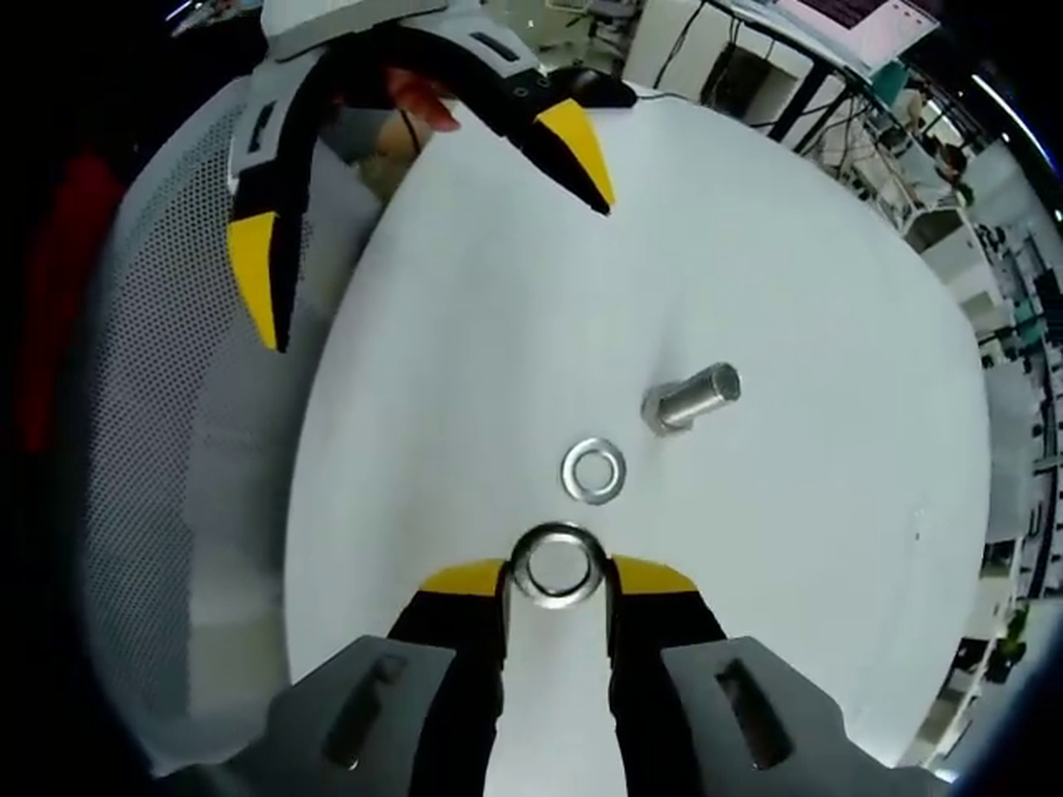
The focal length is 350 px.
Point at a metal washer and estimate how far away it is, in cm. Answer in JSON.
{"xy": [595, 447], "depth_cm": 19.0}
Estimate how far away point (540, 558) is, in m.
0.177
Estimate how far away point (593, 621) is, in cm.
17.1
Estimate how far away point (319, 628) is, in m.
0.154
